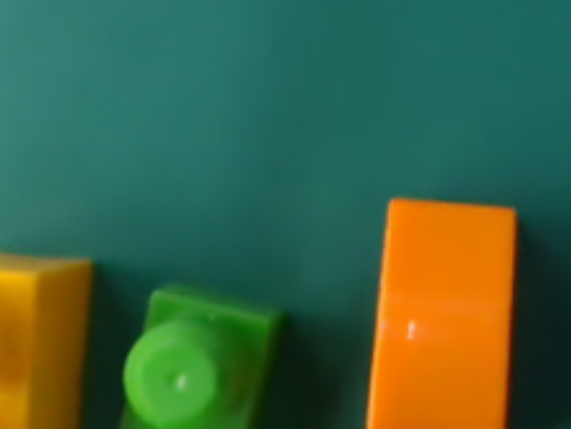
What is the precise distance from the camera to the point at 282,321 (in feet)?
1.011

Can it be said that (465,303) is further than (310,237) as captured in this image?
No

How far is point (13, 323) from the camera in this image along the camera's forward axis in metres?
0.280

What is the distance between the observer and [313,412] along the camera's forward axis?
0.312 metres

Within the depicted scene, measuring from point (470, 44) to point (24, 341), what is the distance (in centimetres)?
13.3

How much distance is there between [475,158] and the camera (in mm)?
300

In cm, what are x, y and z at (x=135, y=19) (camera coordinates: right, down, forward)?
(-4.0, -5.2, 31.2)

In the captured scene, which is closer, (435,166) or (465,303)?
(465,303)

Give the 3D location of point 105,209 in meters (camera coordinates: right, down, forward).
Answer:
(-0.048, -0.002, 0.317)

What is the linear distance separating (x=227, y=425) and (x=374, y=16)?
0.367 ft

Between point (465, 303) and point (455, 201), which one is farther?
point (455, 201)

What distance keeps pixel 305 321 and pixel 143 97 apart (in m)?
0.074

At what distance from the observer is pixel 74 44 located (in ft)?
1.035

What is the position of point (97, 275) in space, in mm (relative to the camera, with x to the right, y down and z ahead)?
(-50, 16, 319)

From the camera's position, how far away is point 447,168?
30.1 centimetres

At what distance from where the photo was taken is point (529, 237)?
299mm

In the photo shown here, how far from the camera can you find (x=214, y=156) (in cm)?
31.2

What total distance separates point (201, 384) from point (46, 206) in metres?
0.076

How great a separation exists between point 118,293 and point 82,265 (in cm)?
1.4

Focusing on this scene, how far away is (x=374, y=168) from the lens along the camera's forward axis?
0.305m
